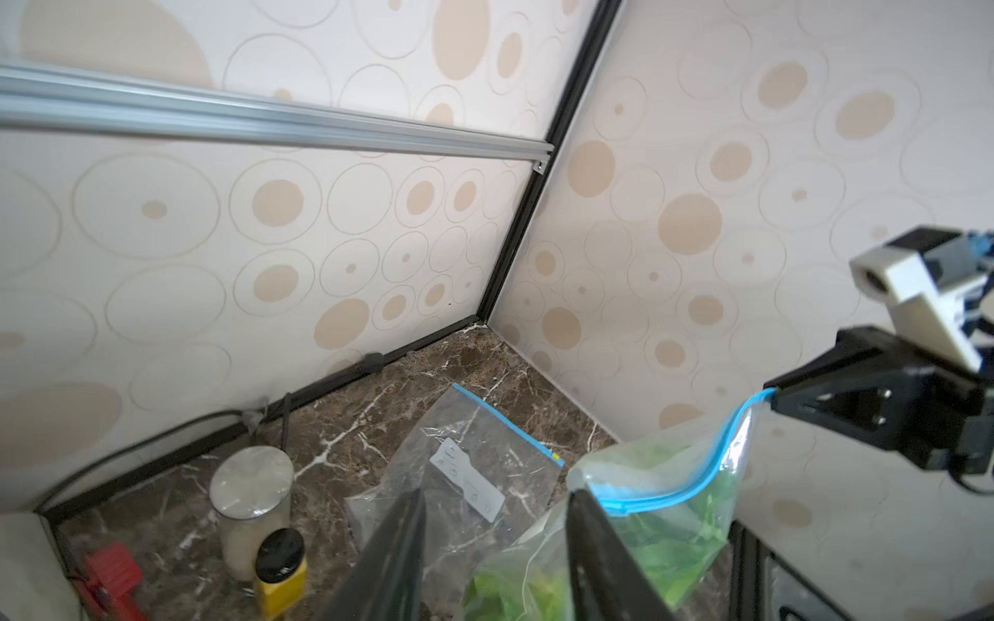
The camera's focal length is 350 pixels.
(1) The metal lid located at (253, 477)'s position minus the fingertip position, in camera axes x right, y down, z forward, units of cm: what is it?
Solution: (-23.6, 10.5, 24.8)
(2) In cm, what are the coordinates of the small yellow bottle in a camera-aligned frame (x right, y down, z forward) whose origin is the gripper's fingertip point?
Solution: (-20.8, 18.2, 24.6)
